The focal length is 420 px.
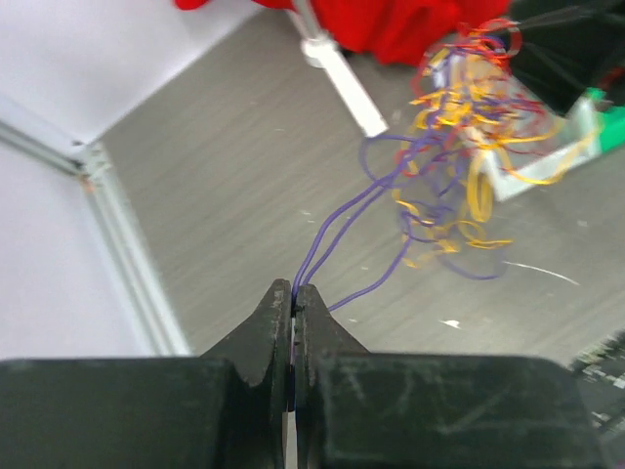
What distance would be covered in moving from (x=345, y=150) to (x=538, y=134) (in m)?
0.25

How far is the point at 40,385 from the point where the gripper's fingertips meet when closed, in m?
0.12

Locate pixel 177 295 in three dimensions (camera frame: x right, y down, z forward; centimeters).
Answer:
(-20.5, 9.2, 63.1)

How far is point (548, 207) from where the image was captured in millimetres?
519

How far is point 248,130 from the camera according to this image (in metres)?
0.67

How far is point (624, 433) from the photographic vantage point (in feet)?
1.45

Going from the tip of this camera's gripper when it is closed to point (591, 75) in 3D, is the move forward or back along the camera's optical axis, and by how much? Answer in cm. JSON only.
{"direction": "forward", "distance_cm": 10.6}

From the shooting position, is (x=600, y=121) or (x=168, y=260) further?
(x=168, y=260)

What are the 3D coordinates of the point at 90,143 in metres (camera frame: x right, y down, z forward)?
(-0.416, -0.171, 0.771)

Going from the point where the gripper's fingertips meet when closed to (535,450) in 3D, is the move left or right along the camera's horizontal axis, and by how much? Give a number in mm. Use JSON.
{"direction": "right", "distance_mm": 24}

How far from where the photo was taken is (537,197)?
526 mm

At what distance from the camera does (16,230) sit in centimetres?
56.9

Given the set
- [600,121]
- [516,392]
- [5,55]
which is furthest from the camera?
[5,55]

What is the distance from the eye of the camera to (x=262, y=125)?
26.20 inches

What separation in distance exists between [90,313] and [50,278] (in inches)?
2.87

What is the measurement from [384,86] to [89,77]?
47.7 cm

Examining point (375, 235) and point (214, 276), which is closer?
point (375, 235)

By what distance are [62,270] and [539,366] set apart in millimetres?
688

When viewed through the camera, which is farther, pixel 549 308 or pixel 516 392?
pixel 549 308

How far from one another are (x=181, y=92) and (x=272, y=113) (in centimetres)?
19.0

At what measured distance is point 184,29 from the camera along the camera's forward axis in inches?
27.54

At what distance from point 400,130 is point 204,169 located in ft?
1.02

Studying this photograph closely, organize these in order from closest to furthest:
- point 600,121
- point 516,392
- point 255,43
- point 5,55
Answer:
point 516,392 → point 600,121 → point 5,55 → point 255,43

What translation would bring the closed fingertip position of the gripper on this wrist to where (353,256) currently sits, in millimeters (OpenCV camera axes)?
(62, 11, 422)

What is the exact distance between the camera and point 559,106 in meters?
0.28

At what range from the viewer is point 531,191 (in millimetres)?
530

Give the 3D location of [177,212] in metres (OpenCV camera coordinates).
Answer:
(-0.217, -0.035, 0.669)
